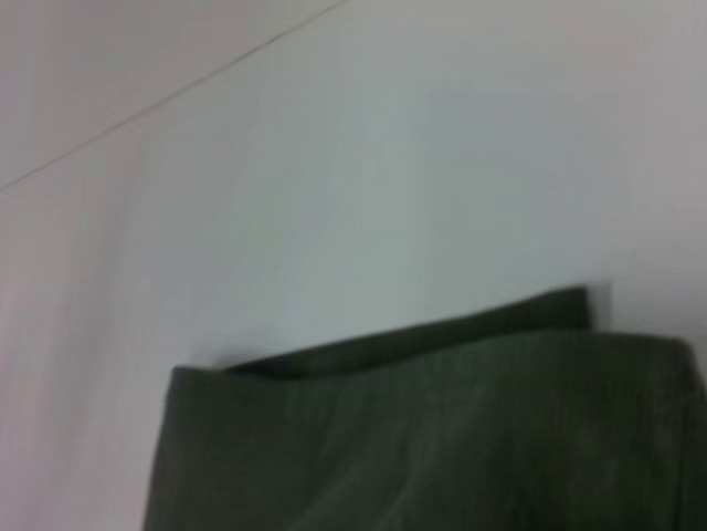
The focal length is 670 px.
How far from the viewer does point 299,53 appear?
1.324 ft

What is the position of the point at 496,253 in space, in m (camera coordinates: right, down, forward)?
(0.056, -0.006, 0.273)

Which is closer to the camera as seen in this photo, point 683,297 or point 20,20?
point 683,297

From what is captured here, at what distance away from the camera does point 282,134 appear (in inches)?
15.42

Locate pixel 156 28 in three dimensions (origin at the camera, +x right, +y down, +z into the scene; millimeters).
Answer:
(-163, -192, 541)

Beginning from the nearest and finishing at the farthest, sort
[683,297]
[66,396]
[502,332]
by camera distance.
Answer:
[683,297] → [502,332] → [66,396]

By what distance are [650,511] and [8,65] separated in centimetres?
80.8

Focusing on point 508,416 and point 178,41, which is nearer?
point 508,416

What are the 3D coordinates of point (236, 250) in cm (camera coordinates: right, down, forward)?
(-7.1, -1.0, 38.6)

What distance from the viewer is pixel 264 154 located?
0.397 meters

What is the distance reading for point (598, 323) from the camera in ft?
0.777

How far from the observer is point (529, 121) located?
28.2 centimetres

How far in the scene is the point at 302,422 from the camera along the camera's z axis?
30.8 cm

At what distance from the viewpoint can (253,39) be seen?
44.2 centimetres

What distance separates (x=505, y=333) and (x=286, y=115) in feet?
0.668

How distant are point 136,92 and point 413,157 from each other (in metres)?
0.305

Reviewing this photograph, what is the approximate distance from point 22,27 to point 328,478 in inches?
28.23

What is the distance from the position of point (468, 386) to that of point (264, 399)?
0.383 ft

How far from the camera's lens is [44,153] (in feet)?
2.032

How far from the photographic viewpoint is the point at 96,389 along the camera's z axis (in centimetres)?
43.7

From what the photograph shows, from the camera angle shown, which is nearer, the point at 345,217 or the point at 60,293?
the point at 345,217

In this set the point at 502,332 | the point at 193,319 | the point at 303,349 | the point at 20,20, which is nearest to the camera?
the point at 502,332

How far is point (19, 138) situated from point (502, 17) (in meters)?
0.546
